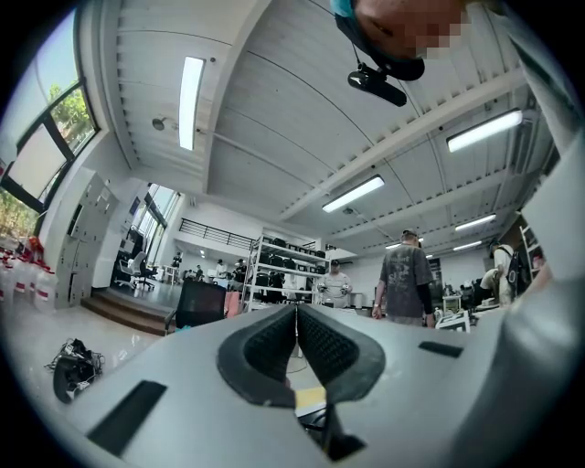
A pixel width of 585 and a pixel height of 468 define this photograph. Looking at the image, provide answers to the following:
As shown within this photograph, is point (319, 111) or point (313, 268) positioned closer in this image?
point (319, 111)

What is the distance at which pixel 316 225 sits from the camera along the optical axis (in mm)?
4090

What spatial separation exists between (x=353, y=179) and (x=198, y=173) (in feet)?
9.93

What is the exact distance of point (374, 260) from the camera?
5.52m

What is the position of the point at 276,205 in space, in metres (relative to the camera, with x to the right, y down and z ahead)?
(-0.441, -0.744, 3.308)

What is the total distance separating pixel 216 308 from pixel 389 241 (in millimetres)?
5467

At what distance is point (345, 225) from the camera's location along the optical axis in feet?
12.74

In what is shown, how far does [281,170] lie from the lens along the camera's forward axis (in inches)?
89.07

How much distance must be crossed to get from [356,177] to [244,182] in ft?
6.99

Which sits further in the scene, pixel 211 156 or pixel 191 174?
pixel 191 174

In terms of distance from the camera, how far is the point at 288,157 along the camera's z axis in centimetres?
198.0

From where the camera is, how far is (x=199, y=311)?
3.804ft

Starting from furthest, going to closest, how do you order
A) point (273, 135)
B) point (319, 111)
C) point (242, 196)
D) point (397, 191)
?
point (242, 196) → point (397, 191) → point (273, 135) → point (319, 111)

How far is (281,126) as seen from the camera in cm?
150.6

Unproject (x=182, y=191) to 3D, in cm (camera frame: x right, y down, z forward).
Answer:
(-249.2, -98.1, 249.1)

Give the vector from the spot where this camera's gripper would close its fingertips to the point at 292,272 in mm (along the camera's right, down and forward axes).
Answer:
(-44, 798, 2961)

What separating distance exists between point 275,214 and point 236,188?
1215 millimetres

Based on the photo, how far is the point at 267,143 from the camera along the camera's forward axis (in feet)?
5.75

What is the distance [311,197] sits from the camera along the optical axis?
2.64 m

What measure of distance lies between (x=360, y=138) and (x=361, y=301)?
6278 millimetres

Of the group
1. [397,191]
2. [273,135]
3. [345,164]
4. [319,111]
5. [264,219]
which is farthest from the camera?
[264,219]

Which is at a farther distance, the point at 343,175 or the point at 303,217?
the point at 303,217

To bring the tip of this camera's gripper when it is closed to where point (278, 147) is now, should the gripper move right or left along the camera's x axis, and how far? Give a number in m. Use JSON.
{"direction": "left", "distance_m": 0.246}

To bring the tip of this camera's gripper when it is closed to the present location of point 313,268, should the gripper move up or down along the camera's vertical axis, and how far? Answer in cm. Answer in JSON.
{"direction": "down", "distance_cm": 76.6}

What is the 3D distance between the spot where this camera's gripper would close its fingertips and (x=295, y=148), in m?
2.16

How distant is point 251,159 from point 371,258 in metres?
5.94

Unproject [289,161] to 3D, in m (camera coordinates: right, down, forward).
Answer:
(-0.084, -1.190, 2.048)
